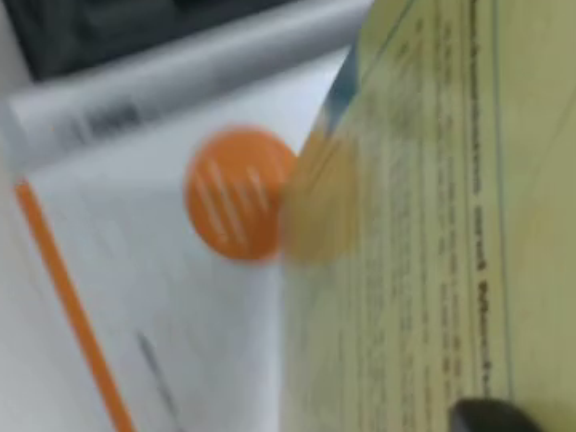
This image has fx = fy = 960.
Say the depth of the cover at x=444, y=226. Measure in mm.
Around 143 mm
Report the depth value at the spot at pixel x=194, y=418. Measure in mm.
Around 367 mm
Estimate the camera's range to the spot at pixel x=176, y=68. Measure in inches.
Around 16.6 in
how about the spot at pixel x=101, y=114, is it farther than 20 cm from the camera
Yes
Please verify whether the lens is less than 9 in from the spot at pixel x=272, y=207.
No
